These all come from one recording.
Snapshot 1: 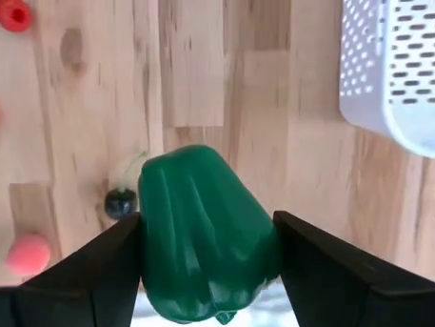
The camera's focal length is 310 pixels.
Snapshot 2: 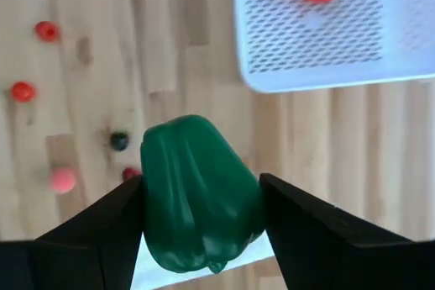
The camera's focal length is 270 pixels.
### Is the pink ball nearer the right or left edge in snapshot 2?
left

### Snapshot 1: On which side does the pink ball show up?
left

